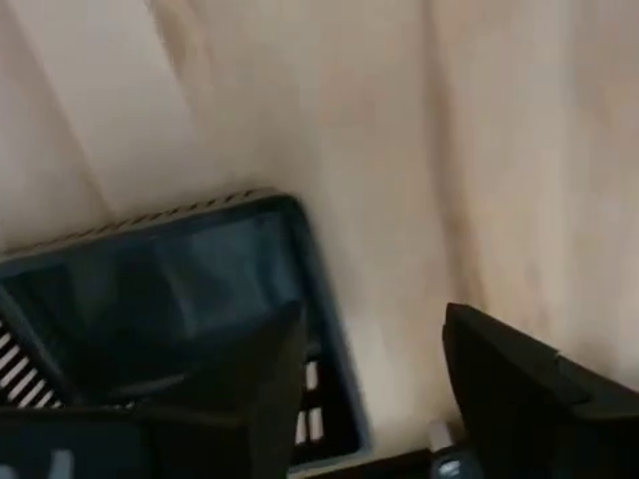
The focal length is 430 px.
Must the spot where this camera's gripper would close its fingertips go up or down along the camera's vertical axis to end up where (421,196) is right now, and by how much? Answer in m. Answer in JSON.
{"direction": "up", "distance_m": 0.038}

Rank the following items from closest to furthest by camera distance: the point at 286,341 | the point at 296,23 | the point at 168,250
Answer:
the point at 286,341 → the point at 296,23 → the point at 168,250

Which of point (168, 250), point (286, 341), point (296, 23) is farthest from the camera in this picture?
point (168, 250)

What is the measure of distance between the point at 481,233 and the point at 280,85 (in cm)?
10.8

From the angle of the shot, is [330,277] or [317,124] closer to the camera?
[317,124]

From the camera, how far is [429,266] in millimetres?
199

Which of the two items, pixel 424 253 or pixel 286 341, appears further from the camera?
pixel 424 253

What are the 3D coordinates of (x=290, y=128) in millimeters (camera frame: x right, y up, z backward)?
(-11, 43, -169)

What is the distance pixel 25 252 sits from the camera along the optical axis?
0.575 ft

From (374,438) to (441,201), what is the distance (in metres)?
0.147

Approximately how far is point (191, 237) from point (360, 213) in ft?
0.235

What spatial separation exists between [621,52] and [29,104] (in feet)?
0.732

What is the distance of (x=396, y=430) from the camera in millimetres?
245

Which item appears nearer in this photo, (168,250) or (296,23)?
(296,23)

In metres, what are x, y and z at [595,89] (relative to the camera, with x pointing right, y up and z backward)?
(0.110, 0.060, -0.166)

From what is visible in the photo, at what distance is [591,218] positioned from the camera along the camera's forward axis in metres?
0.191

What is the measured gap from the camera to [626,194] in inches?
7.35

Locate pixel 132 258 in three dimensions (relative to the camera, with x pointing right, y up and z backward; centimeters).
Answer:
(-7.9, -0.8, -18.5)

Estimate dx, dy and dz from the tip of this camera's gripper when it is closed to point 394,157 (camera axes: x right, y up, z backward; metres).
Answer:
(0.015, 0.052, -0.067)

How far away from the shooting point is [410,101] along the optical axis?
0.166 m

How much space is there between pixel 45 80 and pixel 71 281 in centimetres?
8.1

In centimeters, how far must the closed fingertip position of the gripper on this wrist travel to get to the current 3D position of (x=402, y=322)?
10.9

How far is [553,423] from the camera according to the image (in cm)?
6.1

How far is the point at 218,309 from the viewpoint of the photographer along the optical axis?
0.649 feet

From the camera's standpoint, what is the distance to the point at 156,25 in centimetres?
15.2

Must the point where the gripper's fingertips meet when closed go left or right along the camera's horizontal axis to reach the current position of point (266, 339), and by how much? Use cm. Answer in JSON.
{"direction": "left", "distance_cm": 2.5}

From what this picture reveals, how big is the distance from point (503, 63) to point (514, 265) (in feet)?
0.301
